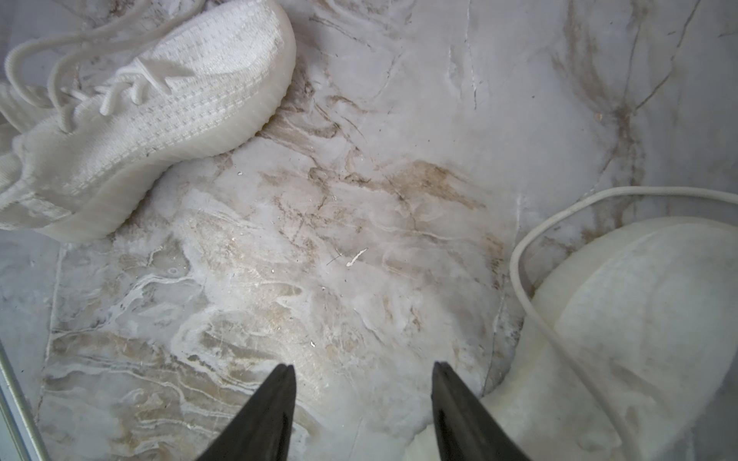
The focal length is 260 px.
In its own camera frame, must the tool tip rise or drop to point straight at the knit shoe at x=180, y=106? Return JSON. Answer: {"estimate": "up"}
The knit shoe at x=180, y=106, left of the hand or right of it? Return JSON. Answer: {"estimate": "left"}
